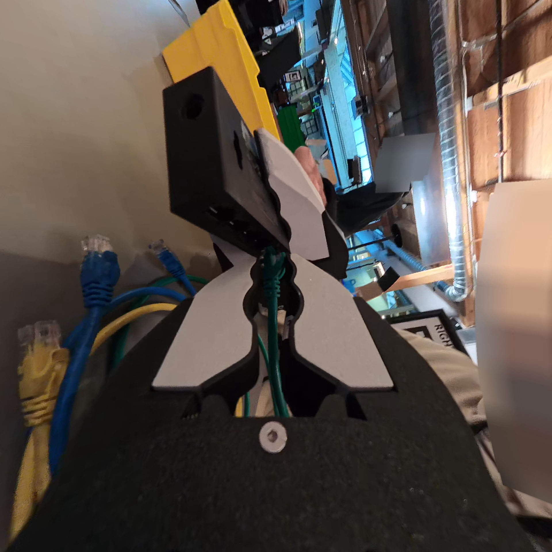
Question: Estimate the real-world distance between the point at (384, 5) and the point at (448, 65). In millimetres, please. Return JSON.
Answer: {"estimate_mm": 2870}

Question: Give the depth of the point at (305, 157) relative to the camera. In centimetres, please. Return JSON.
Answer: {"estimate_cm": 14.6}

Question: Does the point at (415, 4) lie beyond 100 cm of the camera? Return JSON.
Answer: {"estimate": true}

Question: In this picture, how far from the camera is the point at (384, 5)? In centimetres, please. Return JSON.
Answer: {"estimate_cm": 426.1}

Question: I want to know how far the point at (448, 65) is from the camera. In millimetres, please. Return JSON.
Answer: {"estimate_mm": 2781}

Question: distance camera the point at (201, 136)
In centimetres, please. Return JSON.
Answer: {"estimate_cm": 8.2}

